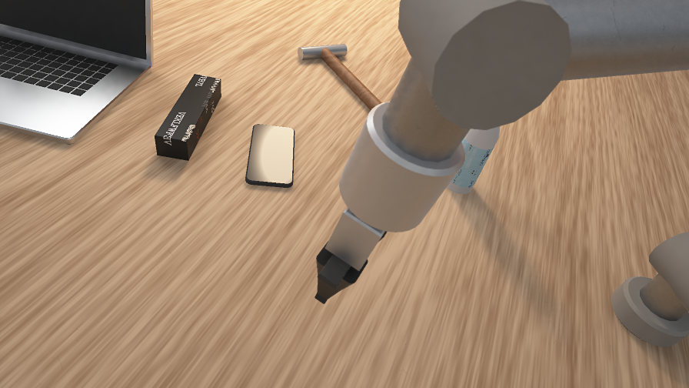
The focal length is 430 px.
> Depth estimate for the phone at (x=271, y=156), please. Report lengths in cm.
67.2
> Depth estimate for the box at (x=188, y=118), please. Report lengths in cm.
65.7
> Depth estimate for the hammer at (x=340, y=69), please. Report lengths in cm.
88.9
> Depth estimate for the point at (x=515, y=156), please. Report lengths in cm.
81.5
